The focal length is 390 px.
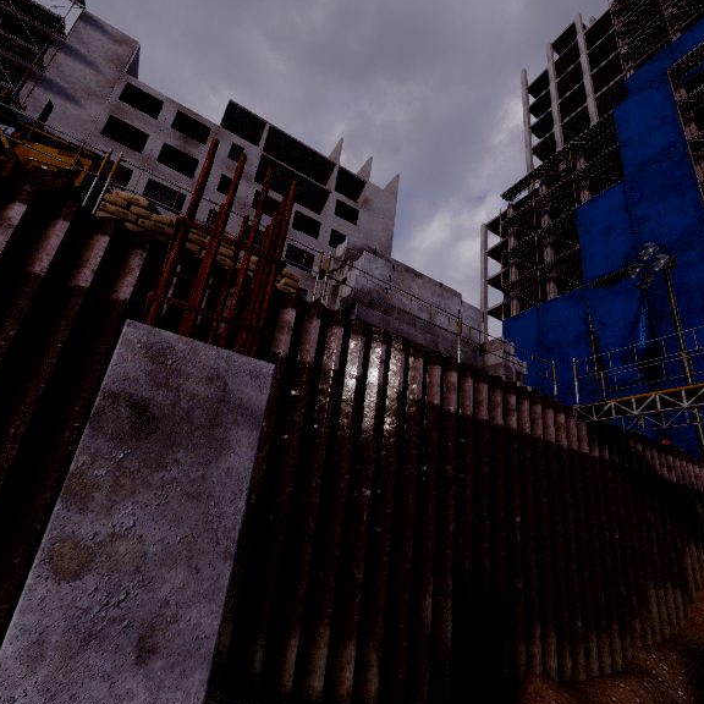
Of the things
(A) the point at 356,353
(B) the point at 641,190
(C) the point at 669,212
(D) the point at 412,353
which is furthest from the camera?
(B) the point at 641,190

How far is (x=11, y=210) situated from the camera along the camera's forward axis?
5.33 m

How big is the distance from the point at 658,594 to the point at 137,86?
149 feet

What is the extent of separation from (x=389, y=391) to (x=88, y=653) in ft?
22.5

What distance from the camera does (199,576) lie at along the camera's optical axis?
4.49ft

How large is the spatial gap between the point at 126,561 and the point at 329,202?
43.3m

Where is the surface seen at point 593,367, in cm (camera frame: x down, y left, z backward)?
(117, -1771, -2853)

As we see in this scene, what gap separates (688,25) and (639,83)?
7.27 meters

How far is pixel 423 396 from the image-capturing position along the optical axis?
8302 millimetres

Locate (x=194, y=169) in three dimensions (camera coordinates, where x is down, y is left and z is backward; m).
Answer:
(-16.52, 14.25, -36.30)

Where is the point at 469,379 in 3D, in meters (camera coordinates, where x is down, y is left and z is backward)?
(0.65, -2.73, -9.01)

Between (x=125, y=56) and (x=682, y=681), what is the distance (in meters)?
48.8

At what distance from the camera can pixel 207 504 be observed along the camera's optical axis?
1.45 metres

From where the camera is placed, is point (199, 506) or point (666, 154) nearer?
point (199, 506)

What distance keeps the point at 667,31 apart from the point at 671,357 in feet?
119

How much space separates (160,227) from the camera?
7409mm

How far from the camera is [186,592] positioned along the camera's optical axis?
1333 millimetres

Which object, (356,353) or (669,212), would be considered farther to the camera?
(669,212)

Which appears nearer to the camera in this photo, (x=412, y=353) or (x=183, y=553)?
(x=183, y=553)

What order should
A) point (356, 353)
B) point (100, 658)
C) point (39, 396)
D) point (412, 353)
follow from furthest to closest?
1. point (412, 353)
2. point (356, 353)
3. point (39, 396)
4. point (100, 658)

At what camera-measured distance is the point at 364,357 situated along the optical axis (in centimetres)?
773

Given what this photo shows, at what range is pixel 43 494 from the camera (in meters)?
4.57

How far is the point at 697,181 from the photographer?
2661 centimetres
